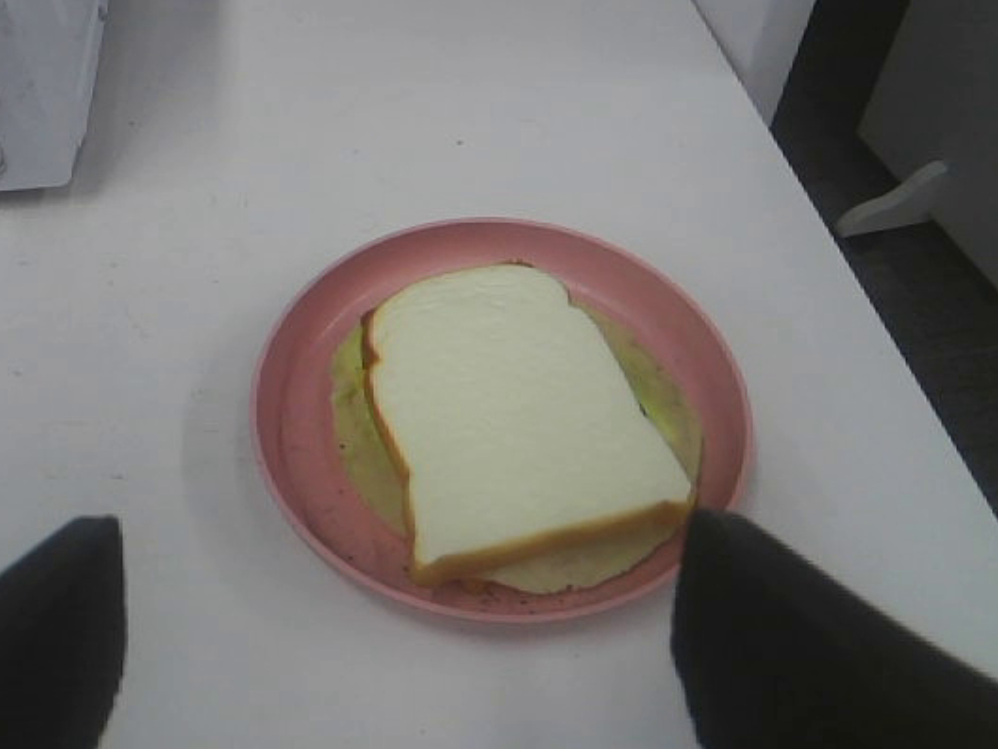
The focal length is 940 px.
Operator: left or right of the gripper, the sandwich near (523, 416)?
Robot: right
